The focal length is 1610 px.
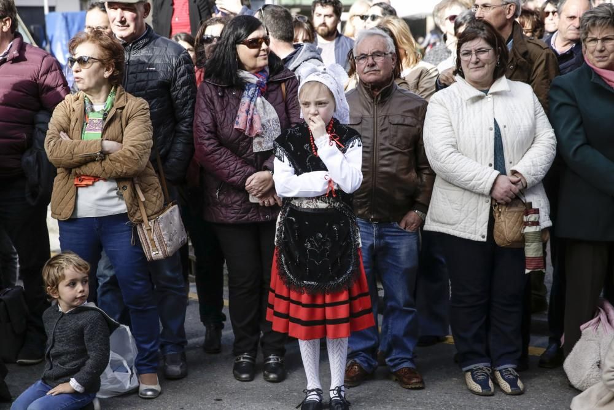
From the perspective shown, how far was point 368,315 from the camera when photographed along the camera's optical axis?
897 cm

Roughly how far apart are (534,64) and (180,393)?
2957 millimetres

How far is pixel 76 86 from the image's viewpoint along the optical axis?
33.7 feet

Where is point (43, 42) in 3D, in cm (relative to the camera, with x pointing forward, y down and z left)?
(3522, -353, 574)

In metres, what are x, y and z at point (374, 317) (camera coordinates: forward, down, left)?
(10.27, 0.71, -0.43)

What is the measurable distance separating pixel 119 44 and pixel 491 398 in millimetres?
2971

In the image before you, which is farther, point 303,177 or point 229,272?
point 229,272

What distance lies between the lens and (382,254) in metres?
9.87

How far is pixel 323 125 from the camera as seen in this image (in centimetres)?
836

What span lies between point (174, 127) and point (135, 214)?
1232 millimetres

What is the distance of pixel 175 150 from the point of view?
33.4 ft

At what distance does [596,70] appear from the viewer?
9320 mm

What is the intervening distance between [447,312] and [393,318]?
1.57 meters

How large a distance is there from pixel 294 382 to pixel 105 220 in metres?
1.63

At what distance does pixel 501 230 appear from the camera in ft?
29.9

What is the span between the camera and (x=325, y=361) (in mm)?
10805

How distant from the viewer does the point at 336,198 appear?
8.73 meters

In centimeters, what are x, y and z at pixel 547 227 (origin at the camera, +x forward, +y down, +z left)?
(921, 13, -137)

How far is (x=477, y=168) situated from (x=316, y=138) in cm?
114
